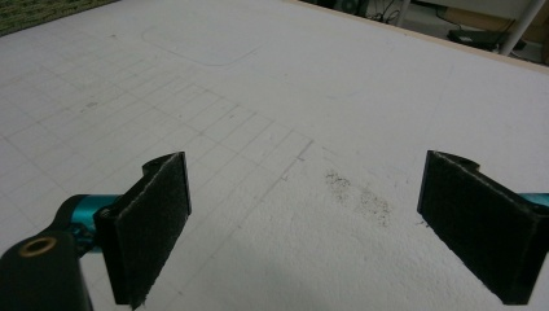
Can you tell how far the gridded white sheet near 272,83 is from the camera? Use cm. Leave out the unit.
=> 28.3
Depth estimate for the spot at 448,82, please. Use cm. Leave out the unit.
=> 29.9
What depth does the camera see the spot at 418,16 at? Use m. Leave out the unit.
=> 2.257
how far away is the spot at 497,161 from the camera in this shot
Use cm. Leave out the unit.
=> 21.9
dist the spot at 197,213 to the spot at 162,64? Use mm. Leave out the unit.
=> 196
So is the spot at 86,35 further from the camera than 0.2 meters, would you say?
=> Yep
